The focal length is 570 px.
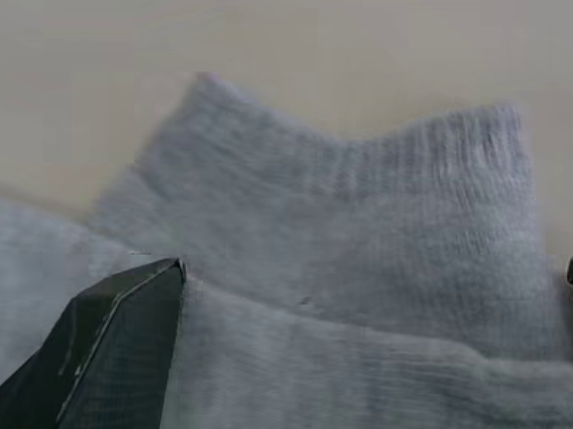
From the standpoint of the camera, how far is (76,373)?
63 mm

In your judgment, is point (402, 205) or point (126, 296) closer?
point (126, 296)

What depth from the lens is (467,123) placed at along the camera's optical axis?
0.105m

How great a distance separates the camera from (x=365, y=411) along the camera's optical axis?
0.270 ft

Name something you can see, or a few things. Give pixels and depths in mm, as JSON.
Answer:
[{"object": "cloth", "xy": [347, 318], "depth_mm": 91}]

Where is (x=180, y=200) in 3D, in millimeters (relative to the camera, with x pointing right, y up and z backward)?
(-21, 3, -116)

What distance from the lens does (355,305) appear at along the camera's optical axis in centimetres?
9.2

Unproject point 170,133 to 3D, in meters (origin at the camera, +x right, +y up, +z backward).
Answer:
(-0.024, 0.017, -0.121)

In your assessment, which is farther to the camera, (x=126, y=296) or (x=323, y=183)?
(x=323, y=183)

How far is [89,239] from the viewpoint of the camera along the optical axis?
0.343 ft

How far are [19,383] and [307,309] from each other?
45 millimetres

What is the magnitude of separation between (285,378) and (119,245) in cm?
4.1

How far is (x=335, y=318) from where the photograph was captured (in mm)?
92

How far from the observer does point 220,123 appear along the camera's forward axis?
118mm

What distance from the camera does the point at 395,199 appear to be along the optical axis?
10.5 cm

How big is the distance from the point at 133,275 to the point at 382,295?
39 millimetres
